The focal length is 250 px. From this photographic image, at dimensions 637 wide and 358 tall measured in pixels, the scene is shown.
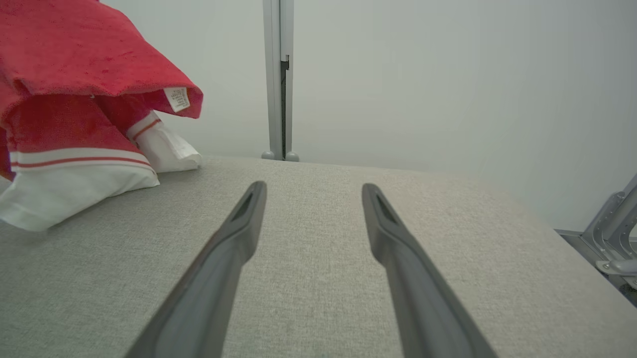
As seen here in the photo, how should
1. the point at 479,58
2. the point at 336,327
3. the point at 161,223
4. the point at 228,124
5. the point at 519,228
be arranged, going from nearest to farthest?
the point at 336,327
the point at 161,223
the point at 519,228
the point at 479,58
the point at 228,124

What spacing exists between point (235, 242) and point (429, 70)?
0.64 m

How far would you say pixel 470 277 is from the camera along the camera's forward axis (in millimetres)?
223

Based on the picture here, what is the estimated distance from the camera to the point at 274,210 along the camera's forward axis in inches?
11.14

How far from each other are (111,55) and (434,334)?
0.29m

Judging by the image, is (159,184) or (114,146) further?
(159,184)

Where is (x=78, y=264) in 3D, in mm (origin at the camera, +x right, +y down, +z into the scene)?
(-208, 78, 201)

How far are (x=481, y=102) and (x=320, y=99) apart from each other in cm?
40.3

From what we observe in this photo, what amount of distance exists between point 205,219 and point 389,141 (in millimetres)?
541

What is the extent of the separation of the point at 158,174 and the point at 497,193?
50.7cm

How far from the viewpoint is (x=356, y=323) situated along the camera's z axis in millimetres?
179

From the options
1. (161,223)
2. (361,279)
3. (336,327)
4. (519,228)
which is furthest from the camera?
(519,228)

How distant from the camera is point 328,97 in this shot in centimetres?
63.0

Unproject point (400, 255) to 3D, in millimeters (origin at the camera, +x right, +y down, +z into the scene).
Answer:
(25, 24, 72)

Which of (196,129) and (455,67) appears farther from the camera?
(196,129)

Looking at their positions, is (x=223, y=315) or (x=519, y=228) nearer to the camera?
(x=223, y=315)

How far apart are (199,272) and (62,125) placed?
279 mm

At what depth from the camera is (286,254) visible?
228mm

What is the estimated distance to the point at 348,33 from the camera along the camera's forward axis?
0.55m

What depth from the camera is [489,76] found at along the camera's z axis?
569 mm

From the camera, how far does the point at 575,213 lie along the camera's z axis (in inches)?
28.77

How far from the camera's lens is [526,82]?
56.4 centimetres

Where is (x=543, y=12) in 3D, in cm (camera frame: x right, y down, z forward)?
(48.5, -35.0, 49.5)
